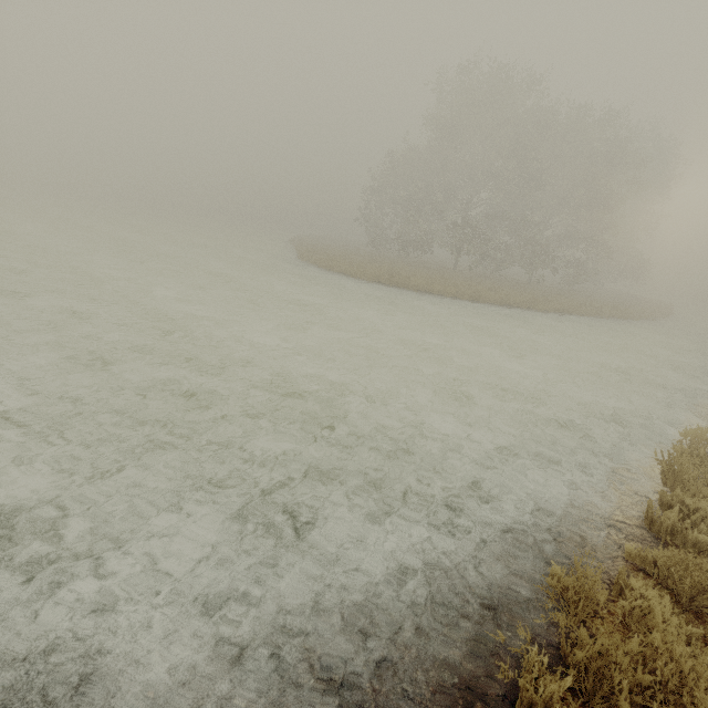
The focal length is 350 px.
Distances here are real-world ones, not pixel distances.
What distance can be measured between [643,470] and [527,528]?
3325 mm

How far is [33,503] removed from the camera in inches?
150

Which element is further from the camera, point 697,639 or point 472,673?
point 697,639

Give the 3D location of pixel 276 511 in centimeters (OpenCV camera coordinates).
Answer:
(-92, 187, 419)

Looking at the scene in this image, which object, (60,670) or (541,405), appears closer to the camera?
(60,670)

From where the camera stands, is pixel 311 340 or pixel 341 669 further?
pixel 311 340

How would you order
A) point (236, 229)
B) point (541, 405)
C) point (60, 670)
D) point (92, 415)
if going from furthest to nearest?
point (236, 229)
point (541, 405)
point (92, 415)
point (60, 670)

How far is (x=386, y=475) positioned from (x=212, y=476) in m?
2.38

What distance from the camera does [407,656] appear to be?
2.81 m

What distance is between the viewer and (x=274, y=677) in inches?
102

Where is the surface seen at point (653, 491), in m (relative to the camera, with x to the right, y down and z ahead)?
(4.67, 2.15, 5.52)

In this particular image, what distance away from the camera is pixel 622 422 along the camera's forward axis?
8148mm

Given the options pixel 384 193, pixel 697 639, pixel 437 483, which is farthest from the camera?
pixel 384 193

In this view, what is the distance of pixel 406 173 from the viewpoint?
33531mm

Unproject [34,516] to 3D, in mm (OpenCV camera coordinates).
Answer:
(-3303, 1677, 3664)

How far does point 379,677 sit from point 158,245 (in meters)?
26.5

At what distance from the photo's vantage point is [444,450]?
19.7ft

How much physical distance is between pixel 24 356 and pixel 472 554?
27.5 ft

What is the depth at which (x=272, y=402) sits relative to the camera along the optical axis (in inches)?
266

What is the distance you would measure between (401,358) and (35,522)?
824cm

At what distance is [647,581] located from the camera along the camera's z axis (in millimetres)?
3541

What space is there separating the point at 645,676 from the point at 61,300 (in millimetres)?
13281
